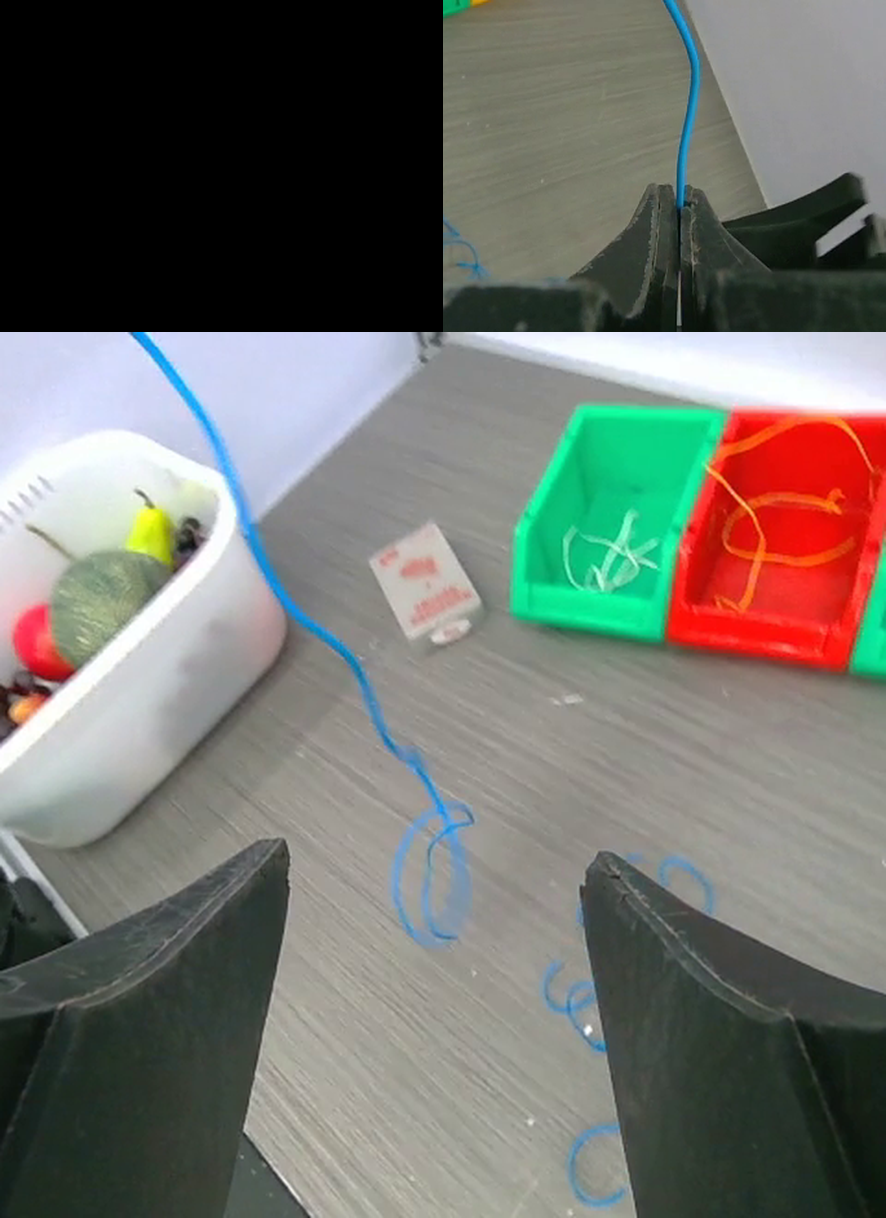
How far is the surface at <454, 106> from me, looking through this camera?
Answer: 582 millimeters.
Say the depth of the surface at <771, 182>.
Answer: 882 millimeters.
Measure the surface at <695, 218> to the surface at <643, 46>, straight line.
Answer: 706 millimeters.
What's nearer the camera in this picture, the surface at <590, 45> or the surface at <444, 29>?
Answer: The surface at <444, 29>.
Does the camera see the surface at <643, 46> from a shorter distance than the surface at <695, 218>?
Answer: No.
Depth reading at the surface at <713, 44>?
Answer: 889 millimeters.
